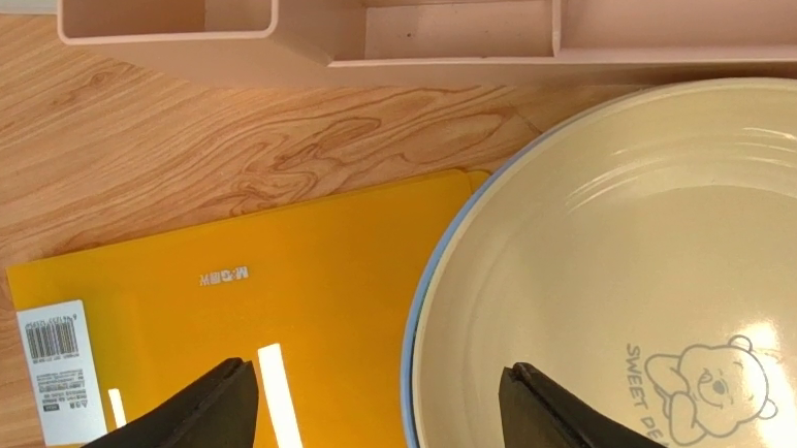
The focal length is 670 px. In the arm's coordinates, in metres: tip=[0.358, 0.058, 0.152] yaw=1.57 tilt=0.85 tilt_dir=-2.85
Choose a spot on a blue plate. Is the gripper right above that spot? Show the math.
Blue plate: at (408, 396)
Where the gripper would land: (461, 324)
Gap right in the image ≈ -0.018 m
Gap up in the image ≈ -0.026 m
Image right, in the arm's axes = (cos(yaw), sin(yaw)) = (cos(1.57), sin(1.57)) = (0.001, 1.000)
Image up, in the arm's axes = (-sin(yaw), cos(yaw)) = (-1.000, 0.001)
Move = gap right * image right + gap up * image up = -0.018 * (0.001, 1.000) + (-0.026) * (-1.000, 0.001) = (0.026, -0.018) m
Goal = tip + move = (0.358, 0.058) + (0.026, -0.018) = (0.384, 0.040) m
Distance to move = sqrt(0.026^2 + (-0.018)^2) = 0.032 m
Lined up (within 0.02 m)? 0.032 >= 0.02, so no
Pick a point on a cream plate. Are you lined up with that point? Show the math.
Cream plate: at (731, 315)
Where the gripper would land: (461, 324)
Gap right in the image ≈ 0.091 m
Gap up in the image ≈ 0.005 m
Image right, in the arm's axes = (cos(yaw), sin(yaw)) = (cos(1.57), sin(1.57)) = (0.001, 1.000)
Image up, in the arm's axes = (-sin(yaw), cos(yaw)) = (-1.000, 0.001)
Move = gap right * image right + gap up * image up = 0.091 * (0.001, 1.000) + 0.005 * (-1.000, 0.001) = (-0.005, 0.091) m
Goal = tip + move = (0.358, 0.058) + (-0.005, 0.091) = (0.353, 0.149) m
Distance to move = sqrt((-0.005)^2 + 0.091^2) = 0.091 m
Lined up (within 0.02 m)? 0.091 >= 0.02, so no
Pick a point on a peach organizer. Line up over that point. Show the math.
Peach organizer: at (469, 5)
Where the gripper would land: (461, 324)
Gap right in the image ≈ -0.002 m
Gap up in the image ≈ 0.121 m
Image right, in the arm's axes = (cos(yaw), sin(yaw)) = (cos(1.57), sin(1.57)) = (0.001, 1.000)
Image up, in the arm's axes = (-sin(yaw), cos(yaw)) = (-1.000, 0.001)
Move = gap right * image right + gap up * image up = -0.002 * (0.001, 1.000) + 0.121 * (-1.000, 0.001) = (-0.121, -0.002) m
Goal = tip + move = (0.358, 0.058) + (-0.121, -0.002) = (0.237, 0.056) m
Distance to move = sqrt((-0.121)^2 + (-0.002)^2) = 0.121 m
Lined up to begin with (within 0.02 m)? 0.121 >= 0.02, so no
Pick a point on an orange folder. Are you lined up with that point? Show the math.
Orange folder: at (189, 315)
Where the gripper would land: (461, 324)
Gap right in the image ≈ -0.135 m
Gap up in the image ≈ -0.003 m
Image right, in the arm's axes = (cos(yaw), sin(yaw)) = (cos(1.57), sin(1.57)) = (0.001, 1.000)
Image up, in the arm's axes = (-sin(yaw), cos(yaw)) = (-1.000, 0.001)
Move = gap right * image right + gap up * image up = -0.135 * (0.001, 1.000) + (-0.003) * (-1.000, 0.001) = (0.003, -0.135) m
Goal = tip + move = (0.358, 0.058) + (0.003, -0.135) = (0.361, -0.077) m
Distance to move = sqrt(0.003^2 + (-0.135)^2) = 0.135 m
Lined up (within 0.02 m)? 0.135 >= 0.02, so no
